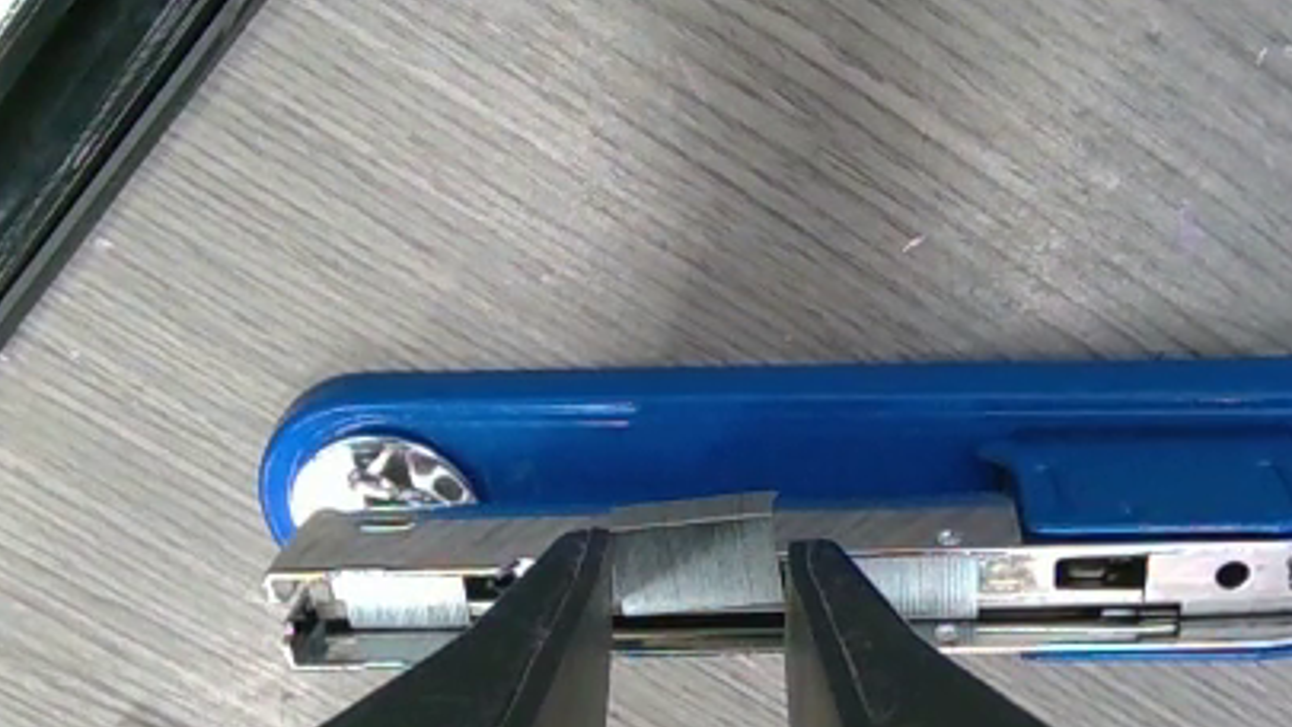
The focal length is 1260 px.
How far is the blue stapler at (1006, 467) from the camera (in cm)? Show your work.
True size ≈ 3.7 cm
Edge pixels: (1005, 364), (1008, 651)
Apparent size = √((1008 − 1005)² + (651 − 364)²) = 287 px
Distance = focal length × true size / apparent size = 1260 × 3.7 / 287 = 16.2 cm
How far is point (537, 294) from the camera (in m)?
0.171
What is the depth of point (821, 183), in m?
0.160
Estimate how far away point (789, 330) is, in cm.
16.9
